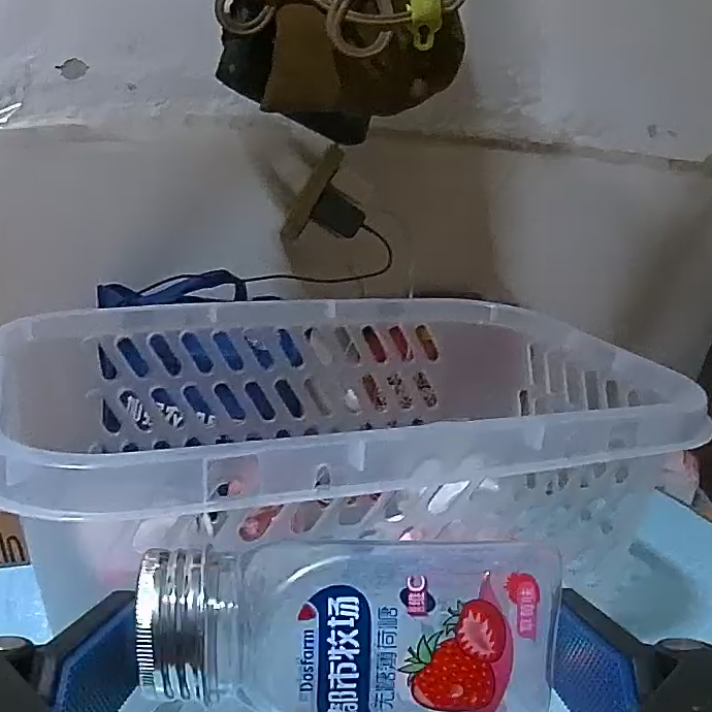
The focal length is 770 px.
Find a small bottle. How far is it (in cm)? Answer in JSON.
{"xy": [344, 640], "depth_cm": 13.0}
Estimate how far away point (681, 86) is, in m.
1.141
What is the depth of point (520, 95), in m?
1.062
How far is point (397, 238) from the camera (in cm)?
107.6
